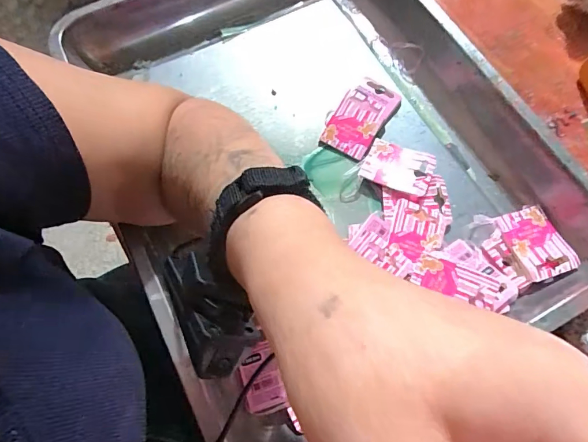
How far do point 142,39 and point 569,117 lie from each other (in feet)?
1.44

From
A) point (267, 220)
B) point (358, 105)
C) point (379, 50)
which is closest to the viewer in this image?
point (267, 220)

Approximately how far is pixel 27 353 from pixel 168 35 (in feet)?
1.13

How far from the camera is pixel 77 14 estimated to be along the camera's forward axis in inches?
15.06

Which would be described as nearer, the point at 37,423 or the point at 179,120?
the point at 37,423

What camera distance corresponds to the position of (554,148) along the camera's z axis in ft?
1.06

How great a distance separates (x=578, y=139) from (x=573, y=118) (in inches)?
0.99

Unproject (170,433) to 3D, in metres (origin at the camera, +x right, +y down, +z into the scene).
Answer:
(-0.115, 0.196, 0.368)

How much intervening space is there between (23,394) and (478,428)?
0.629ft

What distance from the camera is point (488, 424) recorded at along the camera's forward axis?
8.6 centimetres

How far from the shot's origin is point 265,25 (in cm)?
43.3

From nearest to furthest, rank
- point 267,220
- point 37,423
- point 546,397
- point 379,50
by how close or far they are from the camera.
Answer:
point 546,397
point 267,220
point 37,423
point 379,50

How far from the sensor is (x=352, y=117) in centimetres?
37.8

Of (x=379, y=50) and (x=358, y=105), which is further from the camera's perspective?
(x=379, y=50)

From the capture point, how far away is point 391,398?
0.302ft

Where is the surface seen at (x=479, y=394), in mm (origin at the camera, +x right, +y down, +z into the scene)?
(41, 38, 87)

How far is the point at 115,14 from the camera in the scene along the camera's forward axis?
39.3cm

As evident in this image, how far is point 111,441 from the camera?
0.21 meters

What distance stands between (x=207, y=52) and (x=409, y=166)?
0.806 ft

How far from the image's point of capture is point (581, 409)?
0.08 metres

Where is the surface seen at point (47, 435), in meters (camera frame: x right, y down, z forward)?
(-0.114, 0.099, 0.184)

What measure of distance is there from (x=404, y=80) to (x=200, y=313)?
32.8cm

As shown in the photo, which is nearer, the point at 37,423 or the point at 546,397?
the point at 546,397
